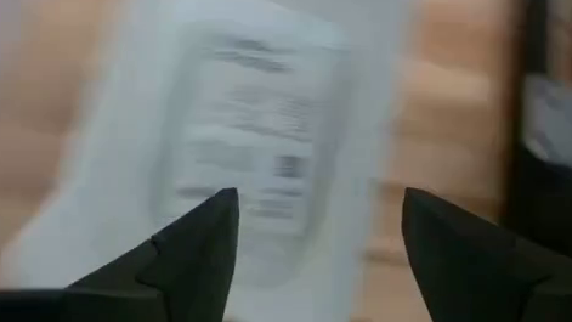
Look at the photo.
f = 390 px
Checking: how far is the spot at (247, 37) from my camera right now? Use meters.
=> I'd say 0.24 m.
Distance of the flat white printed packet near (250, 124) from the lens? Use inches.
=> That's 9 in.
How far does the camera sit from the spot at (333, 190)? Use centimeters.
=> The depth is 23 cm.
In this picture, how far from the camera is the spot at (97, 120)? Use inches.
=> It's roughly 9 in from the lens.
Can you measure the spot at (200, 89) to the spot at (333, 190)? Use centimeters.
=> ~10 cm
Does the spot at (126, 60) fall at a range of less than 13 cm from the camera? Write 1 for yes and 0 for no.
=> 0
